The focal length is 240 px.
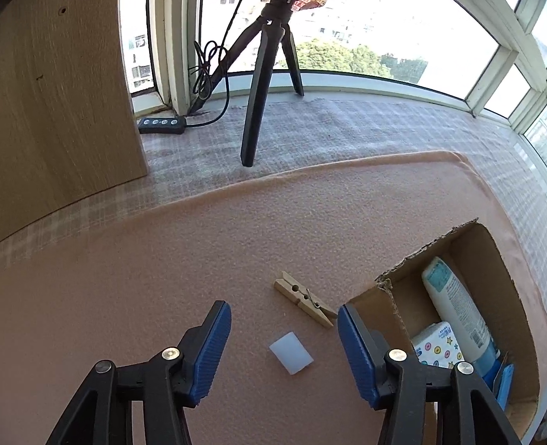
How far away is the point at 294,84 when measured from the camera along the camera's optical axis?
33.5 cm

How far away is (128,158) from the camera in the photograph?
21.6 centimetres

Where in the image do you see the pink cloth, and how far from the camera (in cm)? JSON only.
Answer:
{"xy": [125, 309], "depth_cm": 16.7}

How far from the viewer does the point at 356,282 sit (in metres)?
0.206

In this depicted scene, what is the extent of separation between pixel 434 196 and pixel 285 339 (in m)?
0.279

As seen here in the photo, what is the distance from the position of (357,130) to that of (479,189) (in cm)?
26.1

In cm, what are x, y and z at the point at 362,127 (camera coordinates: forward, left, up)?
(34.5, -13.7, 15.1)

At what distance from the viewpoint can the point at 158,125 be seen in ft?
0.901

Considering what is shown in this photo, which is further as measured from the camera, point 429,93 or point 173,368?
point 429,93

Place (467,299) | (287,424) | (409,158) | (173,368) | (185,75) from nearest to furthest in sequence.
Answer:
1. (173,368)
2. (287,424)
3. (467,299)
4. (185,75)
5. (409,158)

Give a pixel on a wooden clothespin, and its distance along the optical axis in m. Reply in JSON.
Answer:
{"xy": [305, 304], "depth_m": 0.179}

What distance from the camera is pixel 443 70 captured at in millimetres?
453

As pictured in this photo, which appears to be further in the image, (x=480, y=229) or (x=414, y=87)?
(x=414, y=87)

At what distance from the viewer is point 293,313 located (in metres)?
0.186

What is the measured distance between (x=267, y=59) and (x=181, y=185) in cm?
15.9

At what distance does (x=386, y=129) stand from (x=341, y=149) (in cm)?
12.9

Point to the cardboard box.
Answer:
(520,313)

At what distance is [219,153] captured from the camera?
0.887 ft

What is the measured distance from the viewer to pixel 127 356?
0.482 ft

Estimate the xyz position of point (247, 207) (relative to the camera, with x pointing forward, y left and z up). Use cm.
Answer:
(23.3, 2.5, 1.5)

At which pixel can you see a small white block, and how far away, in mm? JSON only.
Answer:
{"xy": [291, 352], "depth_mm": 159}
